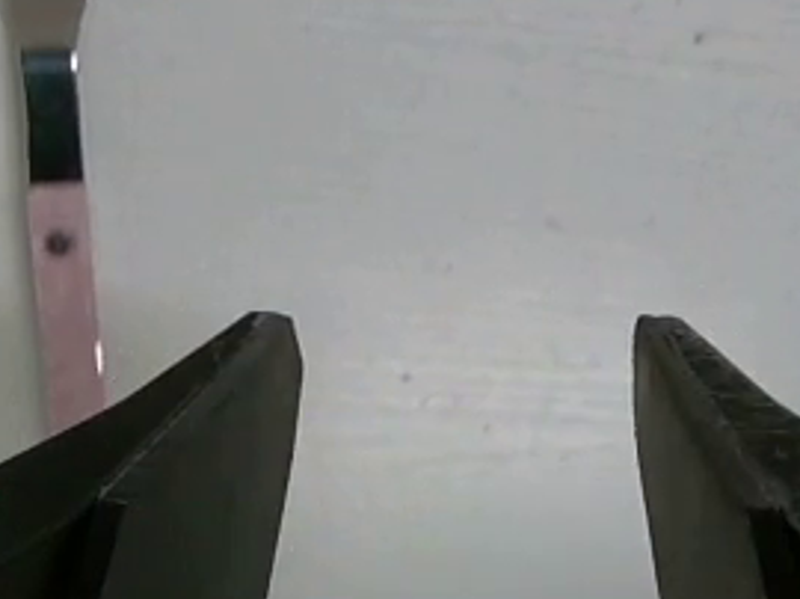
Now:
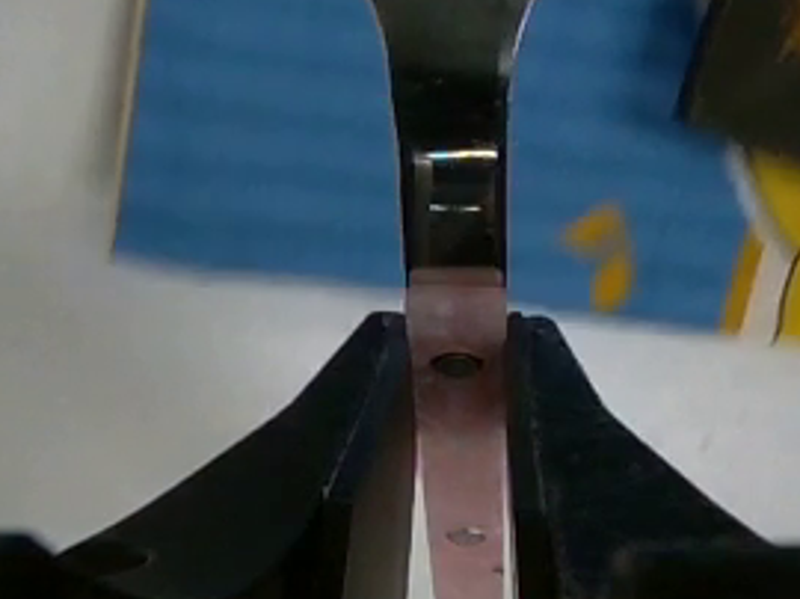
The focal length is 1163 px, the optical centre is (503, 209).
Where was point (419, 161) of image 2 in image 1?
moved
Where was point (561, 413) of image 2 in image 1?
on the gripper
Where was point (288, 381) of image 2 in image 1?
out of view
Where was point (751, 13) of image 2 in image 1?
out of view
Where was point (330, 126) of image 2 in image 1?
out of view
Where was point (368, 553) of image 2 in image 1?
on the gripper
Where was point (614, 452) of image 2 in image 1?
on the gripper
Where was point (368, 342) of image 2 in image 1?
on the gripper
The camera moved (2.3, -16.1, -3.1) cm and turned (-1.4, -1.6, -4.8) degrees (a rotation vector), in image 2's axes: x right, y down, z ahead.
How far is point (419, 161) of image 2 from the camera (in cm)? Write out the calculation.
In image 1: it moved, so can't triangulate
Depth ≈ 12.0 cm
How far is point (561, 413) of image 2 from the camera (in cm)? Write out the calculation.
In image 1: it moves with the camera, so can't triangulate
Depth ≈ 10.5 cm
